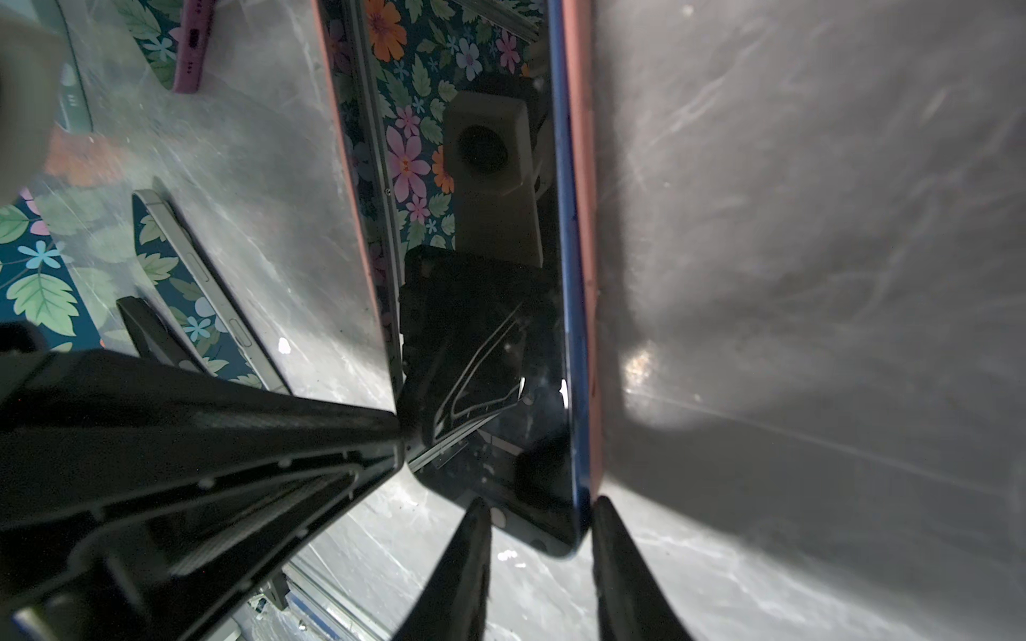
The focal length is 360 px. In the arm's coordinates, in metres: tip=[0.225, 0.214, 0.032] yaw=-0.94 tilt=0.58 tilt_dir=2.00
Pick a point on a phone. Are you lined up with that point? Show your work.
Phone: at (169, 25)
Where the gripper would land: (537, 506)
Offset right in the image ≈ -0.167 m
Offset up in the image ≈ 0.128 m
Image right, in the arm's axes = (cos(yaw), sin(yaw)) = (cos(-0.94), sin(-0.94)) = (0.590, -0.808)
Image up, in the arm's axes = (-sin(yaw), cos(yaw)) = (0.808, 0.590)
Move = offset right * image right + offset up * image up = -0.167 * (0.590, -0.808) + 0.128 * (0.808, 0.590) = (0.005, 0.210) m
Goal = tip + move = (0.225, 0.214) + (0.005, 0.210) = (0.230, 0.424) m
Length of the move = sqrt(0.005^2 + 0.210^2) = 0.210 m
Lined up (within 0.02 m)? 0.210 >= 0.02, so no
